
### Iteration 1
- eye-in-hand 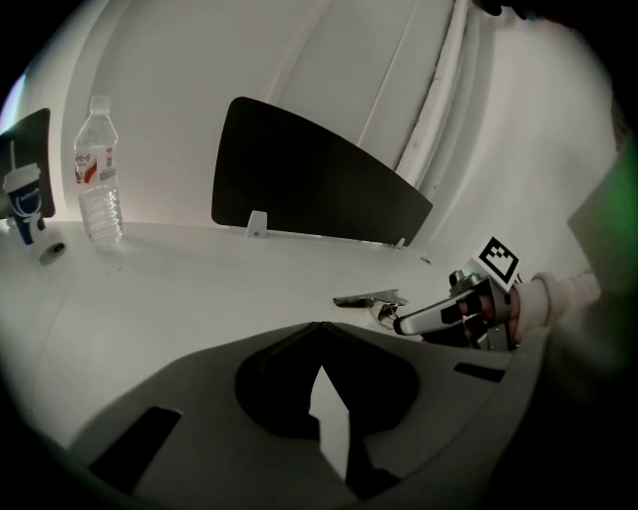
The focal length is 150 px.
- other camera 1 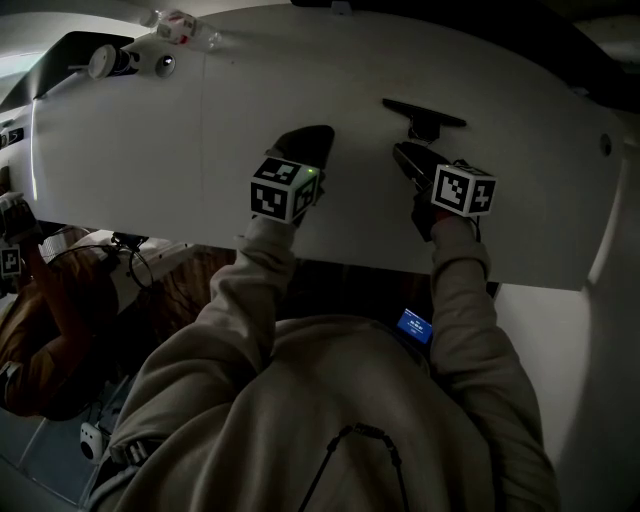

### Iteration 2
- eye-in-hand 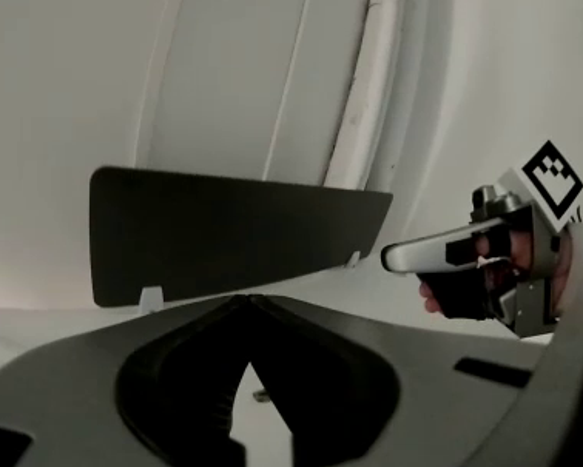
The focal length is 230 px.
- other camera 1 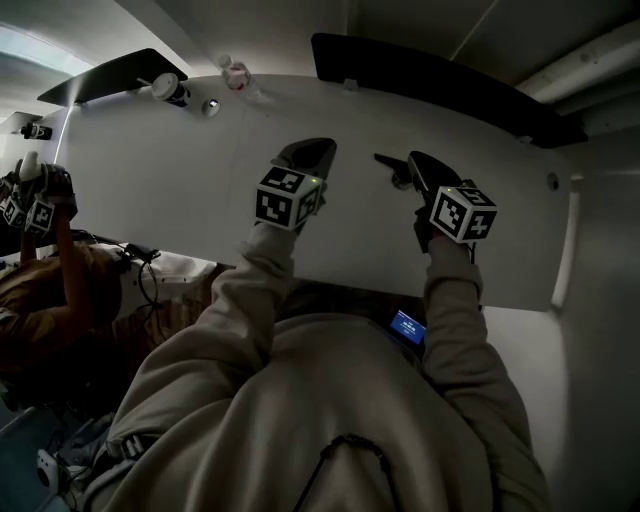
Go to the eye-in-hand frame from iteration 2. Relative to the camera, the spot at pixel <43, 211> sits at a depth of 24.6 cm.
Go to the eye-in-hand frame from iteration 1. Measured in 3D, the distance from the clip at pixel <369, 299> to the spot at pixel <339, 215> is 23.7 cm.
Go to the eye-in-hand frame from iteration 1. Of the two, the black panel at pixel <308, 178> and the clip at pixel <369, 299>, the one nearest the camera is the clip.
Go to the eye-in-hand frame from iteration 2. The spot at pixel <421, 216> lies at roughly 97.3 cm from the camera.
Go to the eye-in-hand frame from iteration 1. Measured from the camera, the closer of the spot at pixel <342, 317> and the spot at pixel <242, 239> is the spot at pixel <342, 317>.
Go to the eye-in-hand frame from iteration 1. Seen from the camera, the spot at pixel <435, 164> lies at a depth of 53.3 cm.
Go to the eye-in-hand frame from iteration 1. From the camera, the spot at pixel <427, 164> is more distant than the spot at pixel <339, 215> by 7.2 cm.
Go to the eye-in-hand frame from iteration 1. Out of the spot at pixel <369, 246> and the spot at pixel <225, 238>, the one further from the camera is the spot at pixel <369, 246>.
